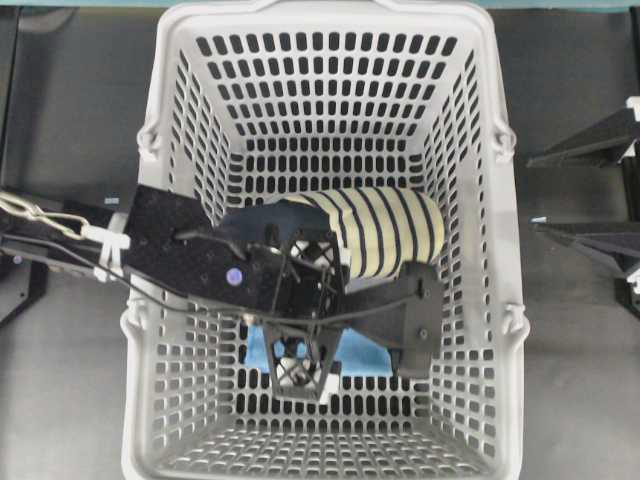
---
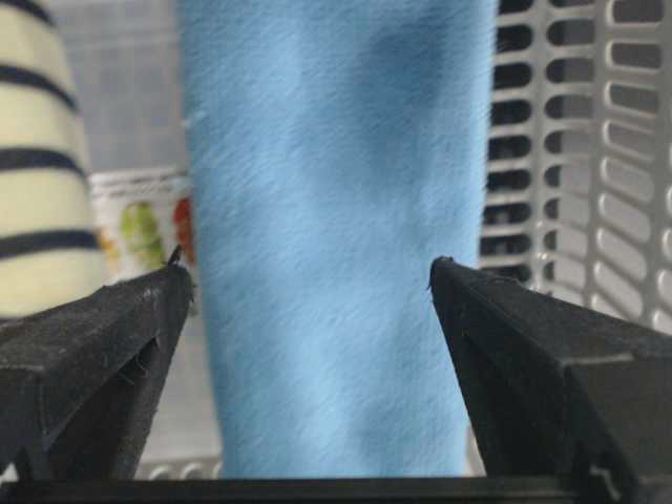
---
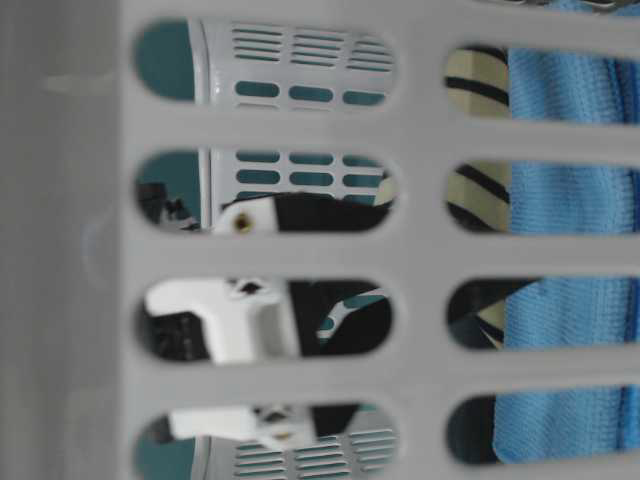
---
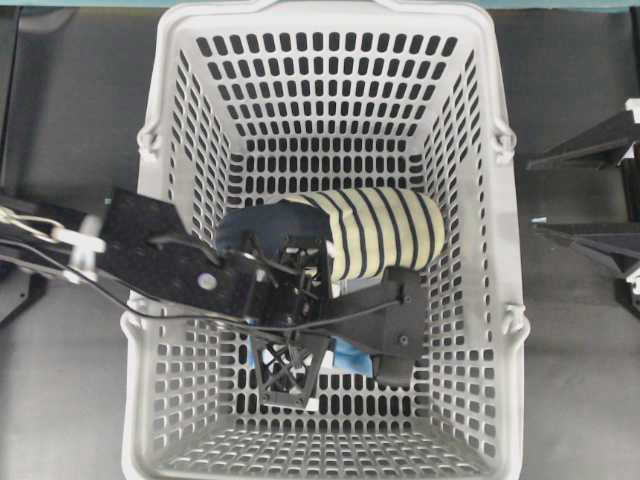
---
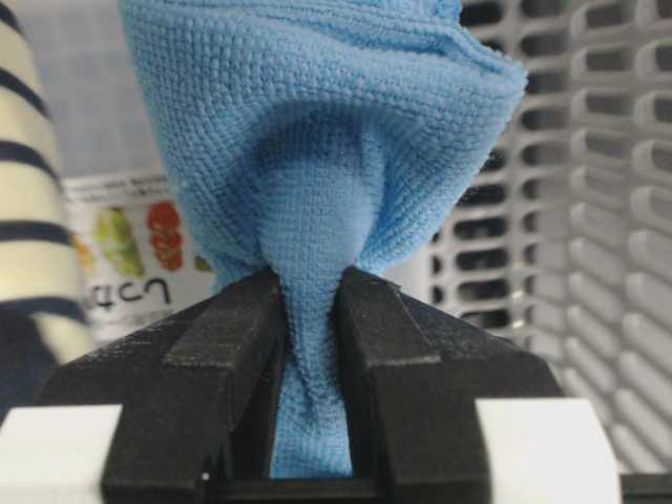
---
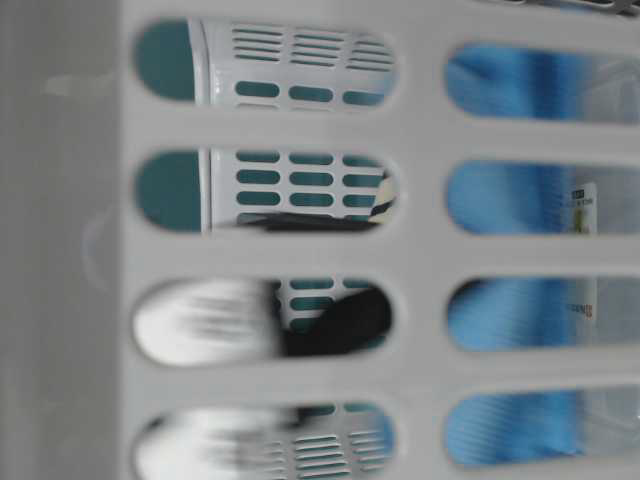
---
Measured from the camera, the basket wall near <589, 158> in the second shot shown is 25.6 cm away.
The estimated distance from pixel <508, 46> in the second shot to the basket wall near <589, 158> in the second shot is 5.5 cm.
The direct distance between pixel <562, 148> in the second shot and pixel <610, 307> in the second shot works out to 6.5 cm.
